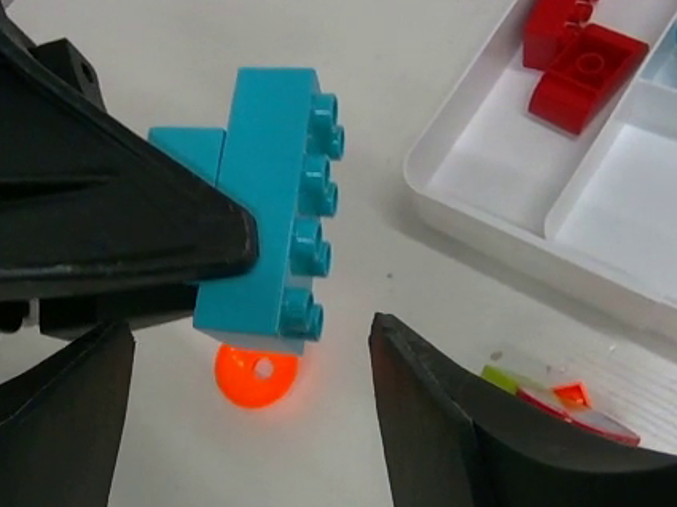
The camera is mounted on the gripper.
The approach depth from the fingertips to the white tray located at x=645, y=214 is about 5.2 in.
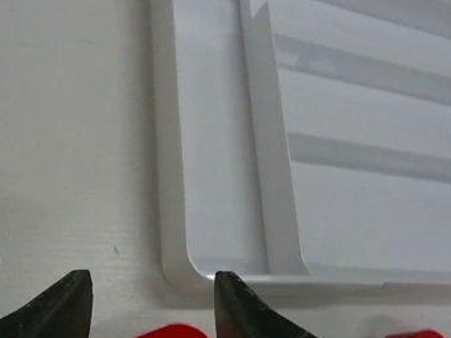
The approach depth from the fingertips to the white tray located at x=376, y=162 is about 7.7 in.
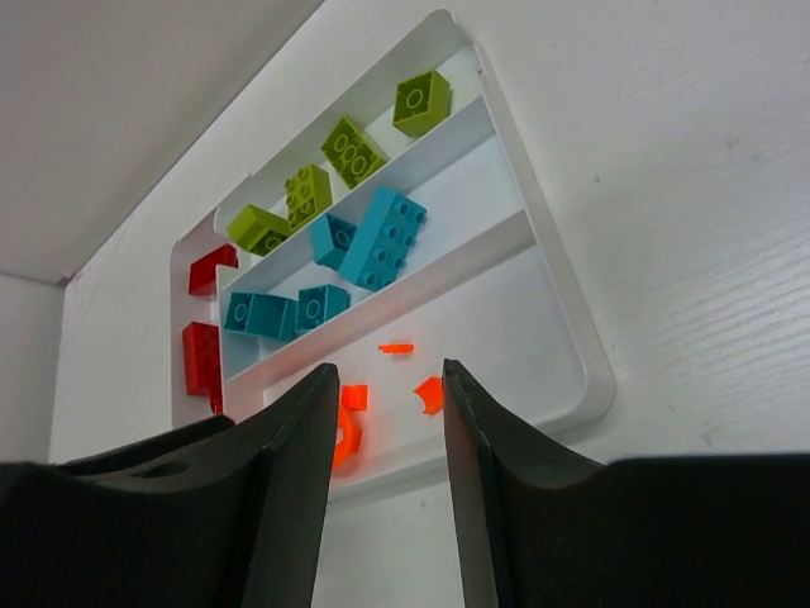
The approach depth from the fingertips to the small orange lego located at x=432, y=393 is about 2.7 in.
